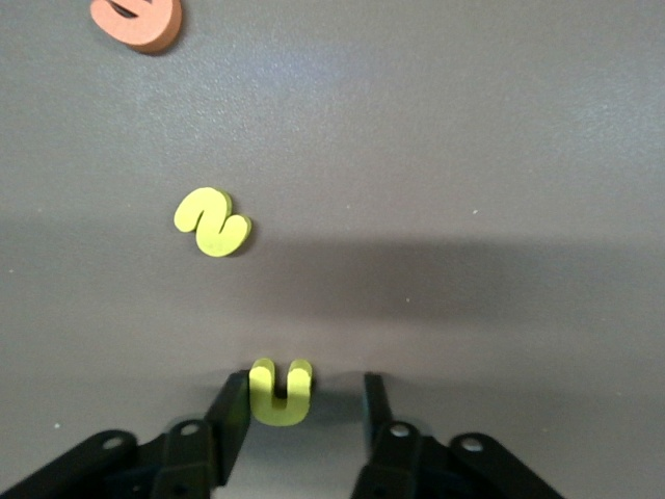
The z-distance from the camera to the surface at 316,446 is 6.4 in.
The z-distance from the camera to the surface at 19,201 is 5.9 in.
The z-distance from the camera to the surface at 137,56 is 5.5 in.
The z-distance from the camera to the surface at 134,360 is 6.2 in.
